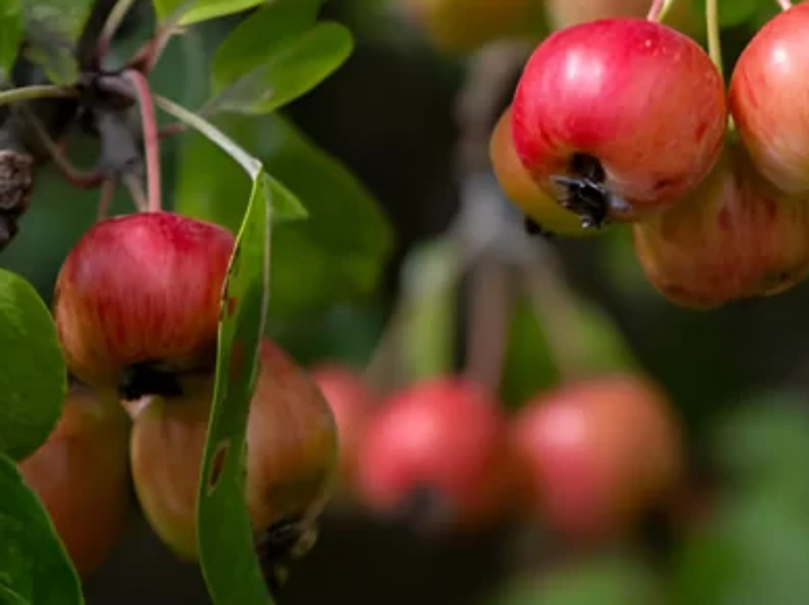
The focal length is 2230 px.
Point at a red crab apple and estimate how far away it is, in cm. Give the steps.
Position in the image: (269, 460)
Edge pixels: (134, 479), (335, 443)
Size in the image = sqrt((335 - 134)**2 + (479 - 443)**2) = 204 px
True size ~ 2.8 cm
Depth = focal length * true size / size in the image = 2230 * 2.8 / 204 = 30.6 cm
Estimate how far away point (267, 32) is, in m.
0.33
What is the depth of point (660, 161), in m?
0.29
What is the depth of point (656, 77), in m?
0.28
